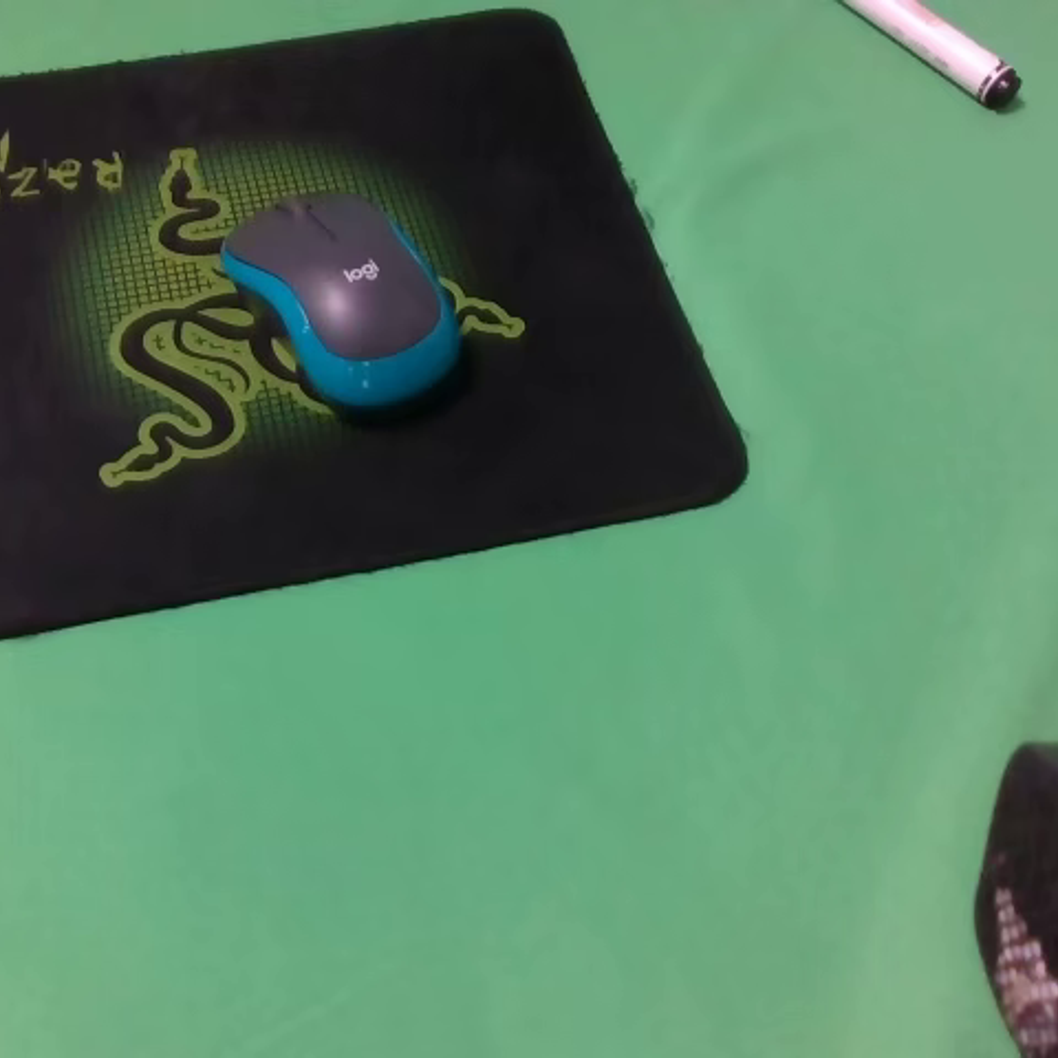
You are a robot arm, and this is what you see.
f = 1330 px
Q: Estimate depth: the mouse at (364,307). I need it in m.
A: Somewhere near 0.417 meters.
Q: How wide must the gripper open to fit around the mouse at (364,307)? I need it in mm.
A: My estimate is 51 millimeters.
